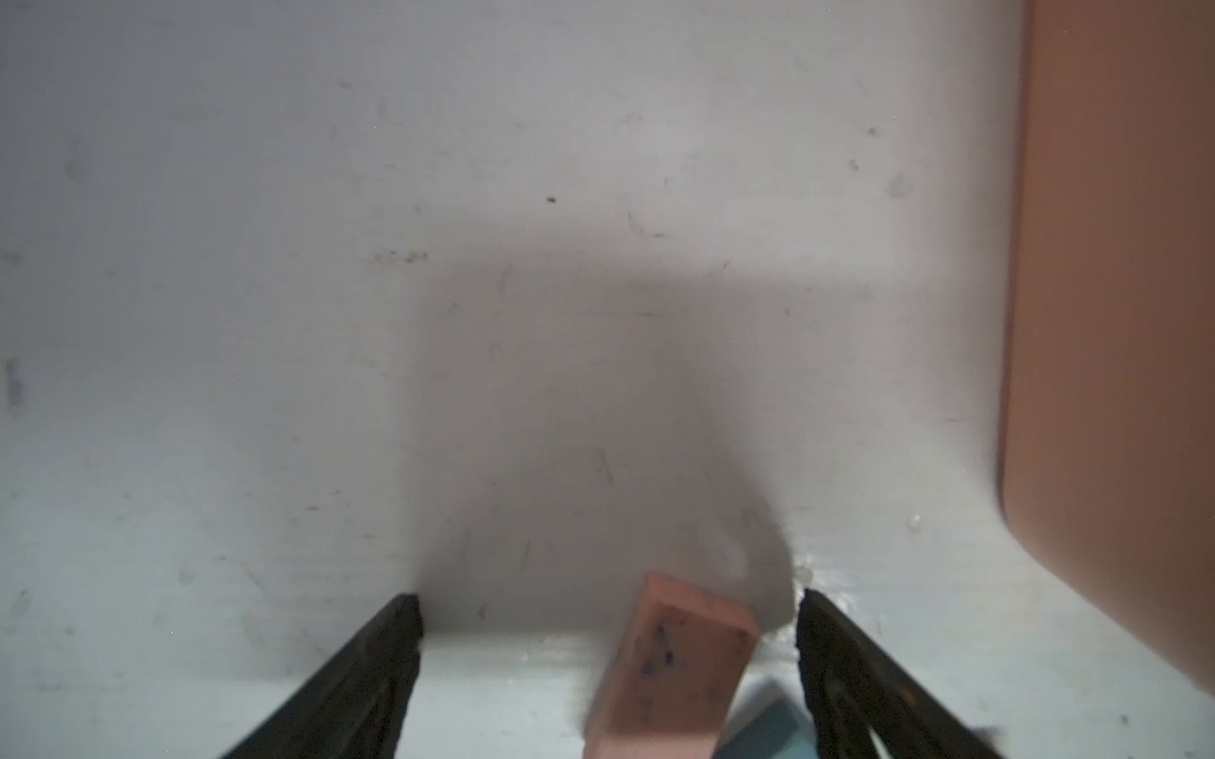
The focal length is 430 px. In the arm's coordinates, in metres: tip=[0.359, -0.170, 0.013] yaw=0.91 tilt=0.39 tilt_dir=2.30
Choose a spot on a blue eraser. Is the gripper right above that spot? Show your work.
Blue eraser: pixel (778, 736)
Going straight down, the gripper lands at: (604, 605)
Gap right in the image ≈ 0.039 m
Gap up in the image ≈ -0.026 m
Image right, in the arm's axes = (cos(yaw), sin(yaw)) = (cos(0.91), sin(0.91)) = (0.614, 0.790)
Image up, in the arm's axes = (-sin(yaw), cos(yaw)) = (-0.790, 0.614)
Move = gap right × image right + gap up × image up = 0.039 × (0.614, 0.790) + (-0.026) × (-0.790, 0.614) = (0.044, 0.015) m
New position = tip + move = (0.359, -0.170) + (0.044, 0.015) = (0.403, -0.155) m
Distance to move = √(0.044² + 0.015²) = 0.046 m
Lined up (within 0.02 m)? 0.046 ≥ 0.02, so no
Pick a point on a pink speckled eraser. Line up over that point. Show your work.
Pink speckled eraser: pixel (668, 689)
Going straight down, the gripper lands at: (604, 605)
Gap right in the image ≈ 0.013 m
Gap up in the image ≈ -0.012 m
Image right, in the arm's axes = (cos(yaw), sin(yaw)) = (cos(0.91), sin(0.91)) = (0.614, 0.790)
Image up, in the arm's axes = (-sin(yaw), cos(yaw)) = (-0.790, 0.614)
Move = gap right × image right + gap up × image up = 0.013 × (0.614, 0.790) + (-0.012) × (-0.790, 0.614) = (0.017, 0.003) m
New position = tip + move = (0.359, -0.170) + (0.017, 0.003) = (0.376, -0.167) m
Distance to move = √(0.017² + 0.003²) = 0.017 m
Lined up before the move (within 0.02 m)? 0.017 < 0.02, so yes
